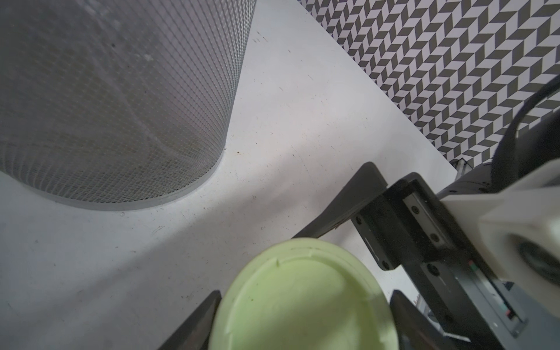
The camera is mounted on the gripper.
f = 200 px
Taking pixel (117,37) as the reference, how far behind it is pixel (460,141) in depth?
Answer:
45.6 cm
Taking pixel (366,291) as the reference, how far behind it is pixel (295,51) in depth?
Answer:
34.9 cm
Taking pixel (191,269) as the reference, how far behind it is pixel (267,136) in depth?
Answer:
11.2 cm
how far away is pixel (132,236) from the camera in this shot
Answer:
17.2 cm
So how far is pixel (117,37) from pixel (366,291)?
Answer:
14.7 cm
